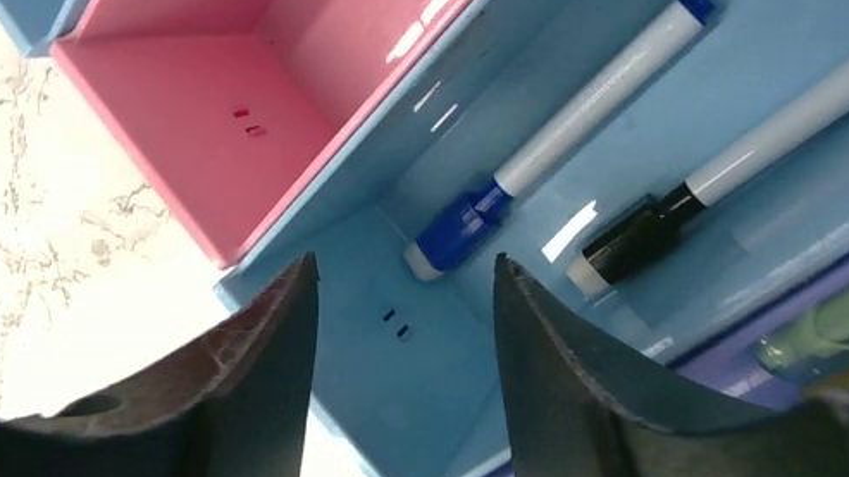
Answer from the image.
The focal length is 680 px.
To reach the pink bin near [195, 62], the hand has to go left.
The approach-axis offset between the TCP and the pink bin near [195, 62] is 7.6 centimetres.
